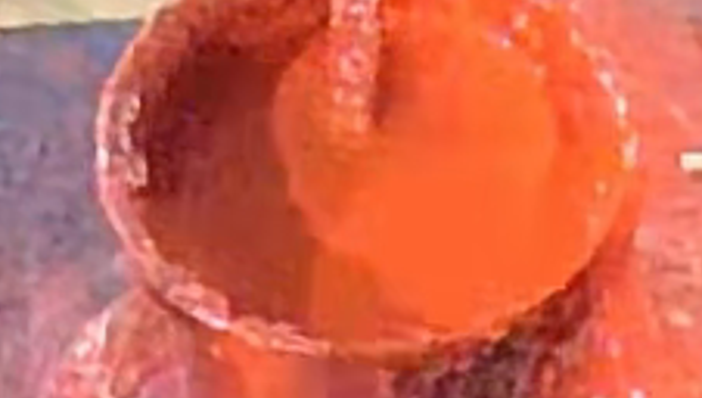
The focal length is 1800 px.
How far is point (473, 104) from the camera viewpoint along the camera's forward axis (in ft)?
1.67

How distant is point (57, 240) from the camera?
56.6 centimetres

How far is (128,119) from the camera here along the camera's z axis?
1.553 feet

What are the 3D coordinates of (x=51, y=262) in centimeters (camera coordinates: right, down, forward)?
(-9.4, 2.0, 56.0)

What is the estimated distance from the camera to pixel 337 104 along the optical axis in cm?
50.9

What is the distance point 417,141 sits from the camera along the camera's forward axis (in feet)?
1.65

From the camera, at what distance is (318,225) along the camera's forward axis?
1.594 ft

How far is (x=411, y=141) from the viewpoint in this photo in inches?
19.83

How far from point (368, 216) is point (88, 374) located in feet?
0.31

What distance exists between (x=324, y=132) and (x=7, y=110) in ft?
0.49

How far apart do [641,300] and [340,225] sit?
86 millimetres

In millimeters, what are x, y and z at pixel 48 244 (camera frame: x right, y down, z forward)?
(-96, 14, 565)

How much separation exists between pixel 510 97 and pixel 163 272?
12.2 centimetres

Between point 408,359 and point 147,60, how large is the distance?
11.9 centimetres

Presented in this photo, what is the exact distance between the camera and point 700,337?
1.634ft

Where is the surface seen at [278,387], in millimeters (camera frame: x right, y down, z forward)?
(-19, 48, 458)

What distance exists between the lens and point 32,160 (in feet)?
1.93

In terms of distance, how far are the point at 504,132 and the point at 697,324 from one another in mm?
74
